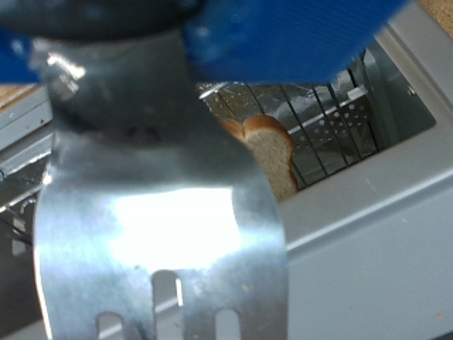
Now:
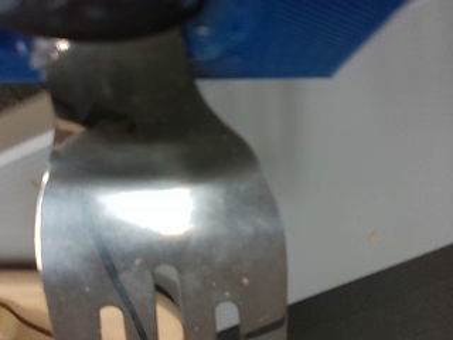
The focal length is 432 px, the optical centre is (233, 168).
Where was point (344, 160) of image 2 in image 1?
[419, 277]
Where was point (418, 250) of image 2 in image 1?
out of view
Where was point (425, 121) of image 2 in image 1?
out of view
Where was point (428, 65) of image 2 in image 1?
out of view
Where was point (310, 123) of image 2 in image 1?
[394, 261]
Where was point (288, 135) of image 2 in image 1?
[375, 270]
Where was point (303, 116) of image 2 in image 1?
[389, 258]
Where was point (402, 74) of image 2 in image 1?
out of view
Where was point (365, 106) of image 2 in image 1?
[439, 244]
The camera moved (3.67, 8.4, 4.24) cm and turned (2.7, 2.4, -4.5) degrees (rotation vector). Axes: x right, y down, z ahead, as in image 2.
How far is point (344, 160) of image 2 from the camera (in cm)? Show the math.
Same point in image 1: (419, 277)
Lens distortion: small
With the camera's turn undone = (419, 277) rotated by (-2.7, -2.4, 4.5) degrees = (390, 311)
Parallax in y = 311 − 160 = 151 px
Pixels from centre = 311 − 168 = 143 px
Depth = (focal length × move down − pixels from centre × move ahead) ÷ parallax = (432 × 8.4 − 143 × 4.24) ÷ 151 = (3628.8 − 606.32) ÷ 151 = 3022.48 ÷ 151 = 20.0 cm
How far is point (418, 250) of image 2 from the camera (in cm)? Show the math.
Same point in image 1: out of view, so can't triangulate
Estimated depth ≈ 26.7 cm
